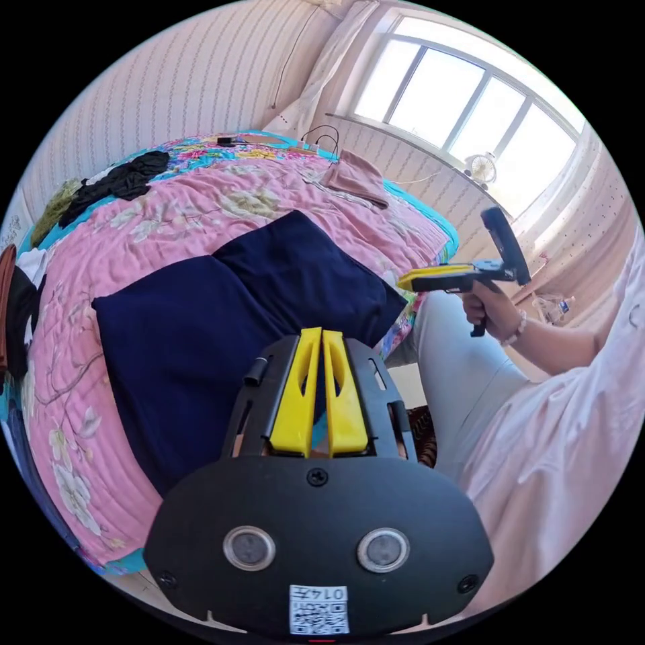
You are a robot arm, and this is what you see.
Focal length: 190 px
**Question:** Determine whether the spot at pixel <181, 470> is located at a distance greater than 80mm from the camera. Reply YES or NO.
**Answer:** YES

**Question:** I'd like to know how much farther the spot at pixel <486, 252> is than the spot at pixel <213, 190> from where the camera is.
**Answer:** 676mm

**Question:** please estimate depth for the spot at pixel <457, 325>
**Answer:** 327mm

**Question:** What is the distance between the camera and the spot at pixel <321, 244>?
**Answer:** 325mm

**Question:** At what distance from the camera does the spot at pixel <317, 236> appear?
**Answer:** 326mm

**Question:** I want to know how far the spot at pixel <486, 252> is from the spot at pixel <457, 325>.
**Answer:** 1333mm

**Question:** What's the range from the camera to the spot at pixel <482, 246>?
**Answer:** 1070mm

